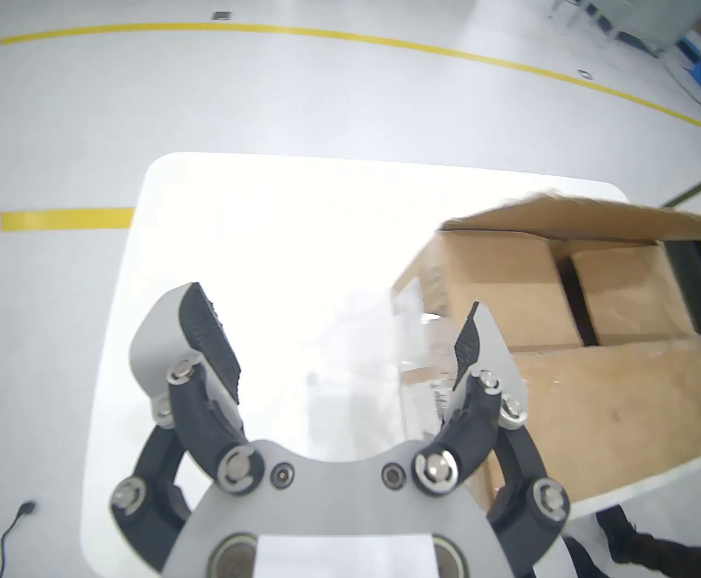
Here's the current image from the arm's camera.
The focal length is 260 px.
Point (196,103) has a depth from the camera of 1263 millimetres.
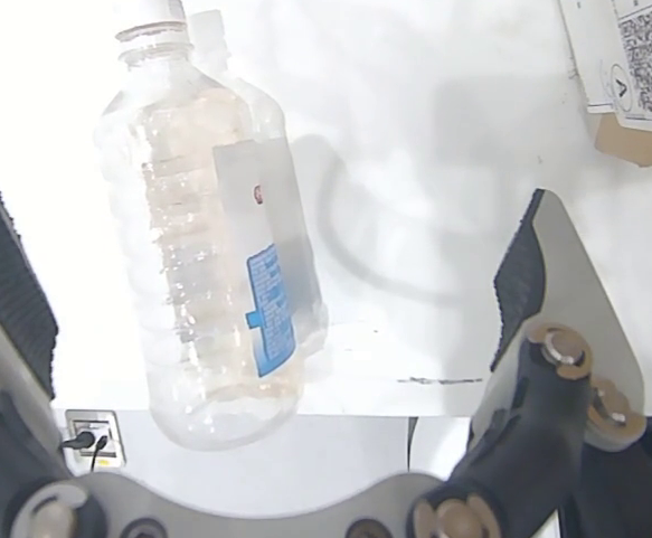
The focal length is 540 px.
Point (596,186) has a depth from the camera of 233 millimetres.
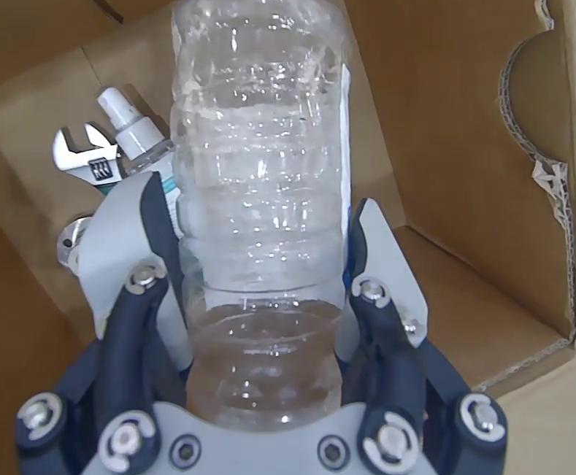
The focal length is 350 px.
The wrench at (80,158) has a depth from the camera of 223 millimetres.
